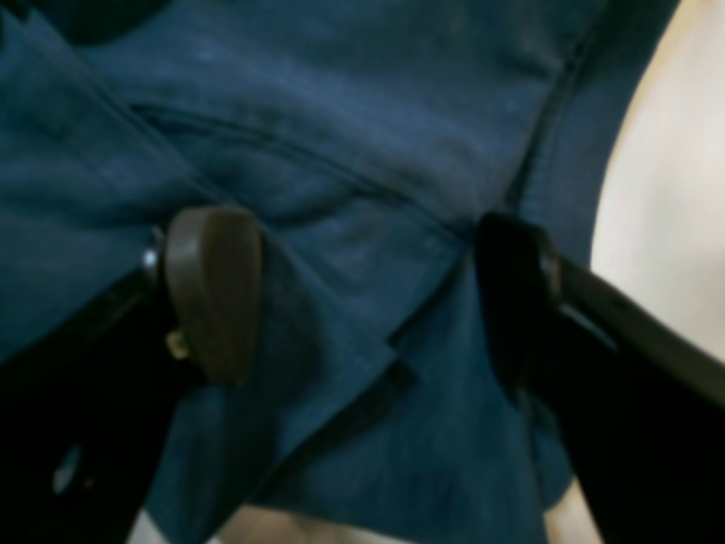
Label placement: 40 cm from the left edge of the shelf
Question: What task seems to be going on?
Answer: The gripper seems to be handling or folding a piece of cloth.

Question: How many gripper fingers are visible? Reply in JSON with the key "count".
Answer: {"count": 2}

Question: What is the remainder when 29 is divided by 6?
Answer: The remainder is 5.

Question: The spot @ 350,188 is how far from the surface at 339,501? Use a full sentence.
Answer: Measured point to point, the surface at 339,501 and the spot @ 350,188 are 7.8 centimetres apart.

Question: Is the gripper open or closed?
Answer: The gripper is open.

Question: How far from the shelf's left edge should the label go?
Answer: 40 cm

